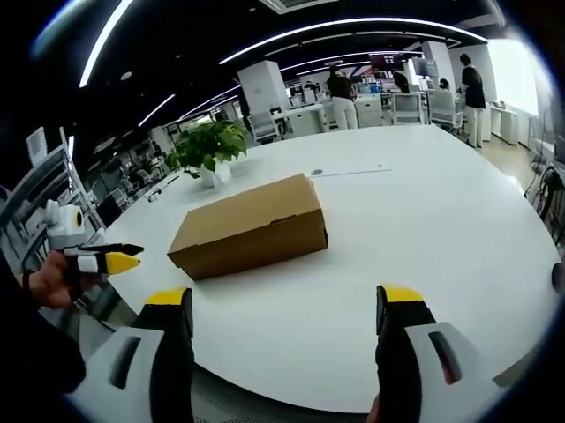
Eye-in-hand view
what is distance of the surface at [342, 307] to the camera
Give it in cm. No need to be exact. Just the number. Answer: 23
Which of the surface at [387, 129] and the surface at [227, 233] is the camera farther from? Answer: surface at [387, 129]
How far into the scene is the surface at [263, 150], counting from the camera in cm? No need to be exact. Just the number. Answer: 108
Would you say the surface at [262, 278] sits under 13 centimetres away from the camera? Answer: no
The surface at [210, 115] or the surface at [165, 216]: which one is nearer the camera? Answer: surface at [165, 216]
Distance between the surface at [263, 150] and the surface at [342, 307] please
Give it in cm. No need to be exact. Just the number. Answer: 100
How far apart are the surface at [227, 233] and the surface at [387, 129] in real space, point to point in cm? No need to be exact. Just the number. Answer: 95
